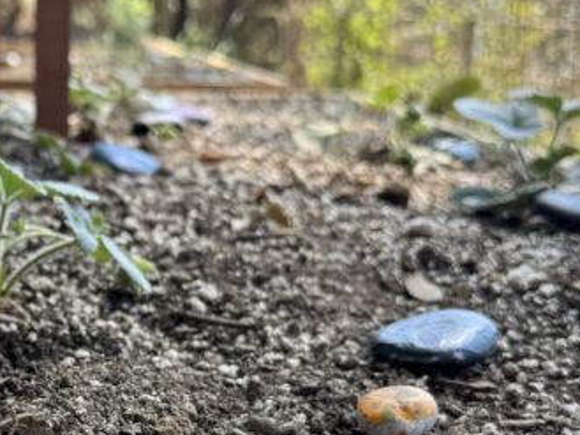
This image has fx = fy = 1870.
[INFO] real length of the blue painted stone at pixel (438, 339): 0.067 metres.
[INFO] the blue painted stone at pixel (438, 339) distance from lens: 1.024 metres.
